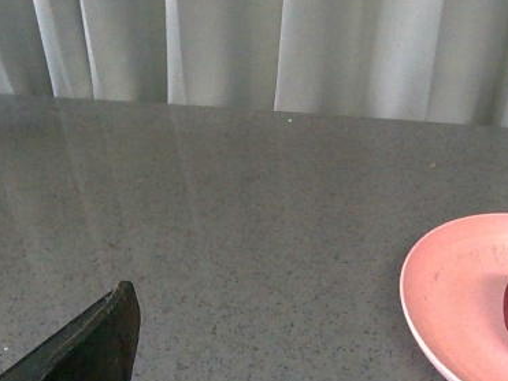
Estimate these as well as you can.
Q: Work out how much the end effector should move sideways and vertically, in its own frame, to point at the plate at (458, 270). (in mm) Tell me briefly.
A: Move 124 millimetres to the right and 223 millimetres down.
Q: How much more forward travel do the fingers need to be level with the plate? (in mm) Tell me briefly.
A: 291 millimetres along the approach axis.
